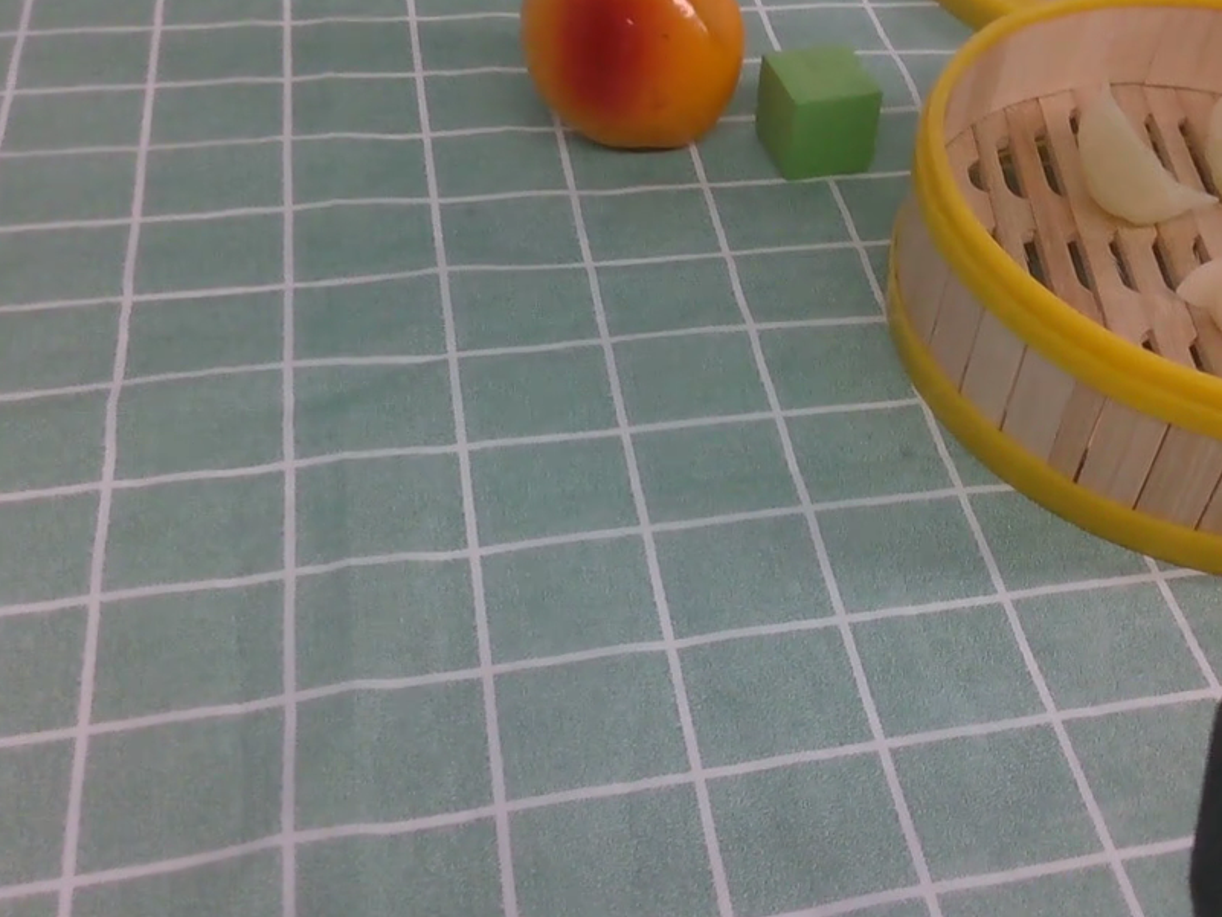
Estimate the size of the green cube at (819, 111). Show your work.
Physical span: about 4.7 cm
Endpoints: (819, 48), (819, 176)
Span in pixels = 176 - 48 = 128 px
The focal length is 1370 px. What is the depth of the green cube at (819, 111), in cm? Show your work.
Depth = focal length * physical span / span in pixels = 1370 * 4.7 / 128 = 50.3 cm
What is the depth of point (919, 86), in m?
0.557
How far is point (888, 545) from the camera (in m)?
0.394
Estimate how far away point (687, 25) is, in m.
0.474
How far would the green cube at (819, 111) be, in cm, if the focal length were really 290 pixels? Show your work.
Depth = focal length * physical span / span in pixels = 290 * 4.7 / 128 = 10.6 cm
